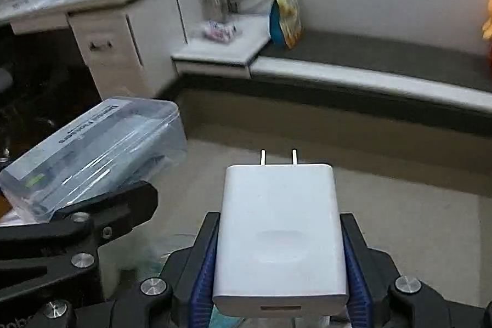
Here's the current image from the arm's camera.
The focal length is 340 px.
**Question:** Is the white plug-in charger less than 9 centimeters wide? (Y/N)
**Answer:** Y.

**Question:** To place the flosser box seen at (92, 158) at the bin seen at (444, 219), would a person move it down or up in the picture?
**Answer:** down

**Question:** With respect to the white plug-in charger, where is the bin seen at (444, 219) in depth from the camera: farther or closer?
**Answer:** farther

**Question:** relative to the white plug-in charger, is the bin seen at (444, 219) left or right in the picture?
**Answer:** right

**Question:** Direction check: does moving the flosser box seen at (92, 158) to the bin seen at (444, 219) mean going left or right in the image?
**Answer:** right

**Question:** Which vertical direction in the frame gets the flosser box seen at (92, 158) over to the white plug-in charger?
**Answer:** down

